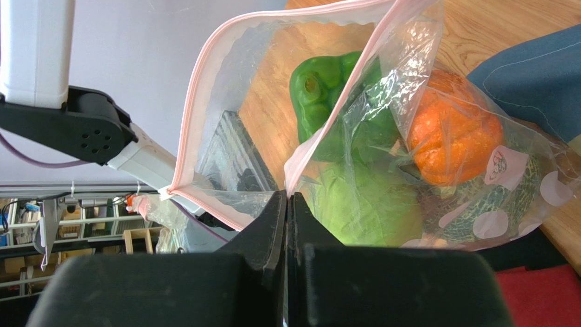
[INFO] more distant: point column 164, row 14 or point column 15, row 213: Point column 15, row 213
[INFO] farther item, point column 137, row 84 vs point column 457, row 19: Point column 137, row 84
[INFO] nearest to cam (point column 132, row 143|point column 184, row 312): Point column 184, row 312
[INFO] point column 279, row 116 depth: 626 millimetres
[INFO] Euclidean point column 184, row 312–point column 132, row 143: 428 millimetres
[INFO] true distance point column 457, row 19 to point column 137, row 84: 628 millimetres
